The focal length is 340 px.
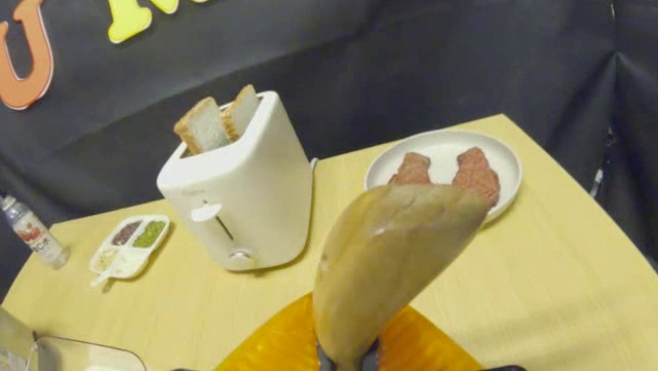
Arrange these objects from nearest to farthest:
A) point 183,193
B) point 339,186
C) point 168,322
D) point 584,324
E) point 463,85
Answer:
1. point 584,324
2. point 183,193
3. point 168,322
4. point 339,186
5. point 463,85

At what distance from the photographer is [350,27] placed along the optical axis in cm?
50.2

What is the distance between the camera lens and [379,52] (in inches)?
20.80

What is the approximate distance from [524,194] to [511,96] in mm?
344

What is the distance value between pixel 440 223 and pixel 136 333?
0.426 m

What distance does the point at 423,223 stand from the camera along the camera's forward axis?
0.235 feet

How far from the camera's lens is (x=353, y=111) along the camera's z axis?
59.4 centimetres

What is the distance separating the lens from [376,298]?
0.083m

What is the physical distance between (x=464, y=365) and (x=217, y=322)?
309 millimetres

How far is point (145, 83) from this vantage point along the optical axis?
0.553 meters

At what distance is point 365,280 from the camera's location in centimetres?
8.0

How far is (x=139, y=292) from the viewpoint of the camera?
0.391 m

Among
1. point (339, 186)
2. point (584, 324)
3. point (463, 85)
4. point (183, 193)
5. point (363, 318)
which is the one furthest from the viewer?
point (463, 85)

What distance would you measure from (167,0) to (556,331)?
2.552 feet

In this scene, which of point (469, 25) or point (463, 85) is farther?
point (463, 85)

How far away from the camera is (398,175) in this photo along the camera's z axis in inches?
16.45

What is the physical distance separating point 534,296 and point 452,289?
0.259ft

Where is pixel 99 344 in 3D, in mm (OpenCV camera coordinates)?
(-316, 257, 312)

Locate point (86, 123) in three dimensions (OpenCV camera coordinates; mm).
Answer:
(-562, -146, 587)

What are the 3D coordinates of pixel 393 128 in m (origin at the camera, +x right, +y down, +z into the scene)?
(0.125, -0.123, 0.613)

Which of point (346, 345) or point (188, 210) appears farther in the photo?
point (188, 210)

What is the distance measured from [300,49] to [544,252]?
509mm

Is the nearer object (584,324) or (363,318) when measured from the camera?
(363,318)
